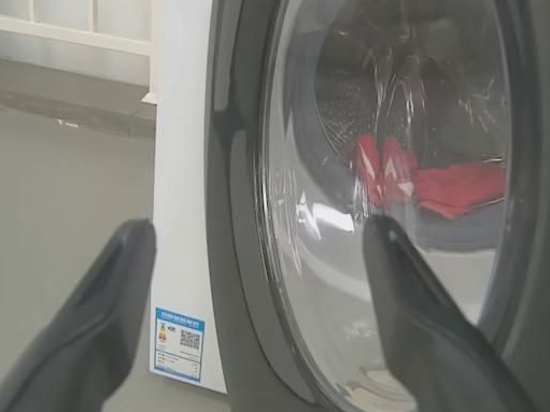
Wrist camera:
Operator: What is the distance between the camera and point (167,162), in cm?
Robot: approx. 55.5 cm
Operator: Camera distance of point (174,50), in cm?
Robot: approx. 48.0 cm
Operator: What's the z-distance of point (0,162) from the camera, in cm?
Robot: approx. 115.3 cm
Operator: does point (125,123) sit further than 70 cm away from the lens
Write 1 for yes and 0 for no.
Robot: 1
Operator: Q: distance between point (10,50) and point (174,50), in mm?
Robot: approx. 1011 mm
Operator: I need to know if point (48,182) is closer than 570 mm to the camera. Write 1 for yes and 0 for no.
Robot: 0
